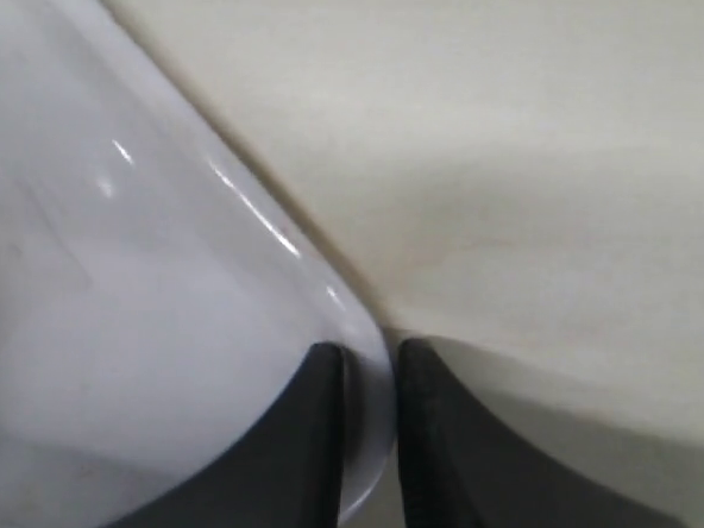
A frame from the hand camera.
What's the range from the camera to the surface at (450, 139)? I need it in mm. 120
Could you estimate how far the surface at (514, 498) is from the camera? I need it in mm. 62
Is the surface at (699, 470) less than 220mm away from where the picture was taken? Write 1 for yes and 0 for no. 1
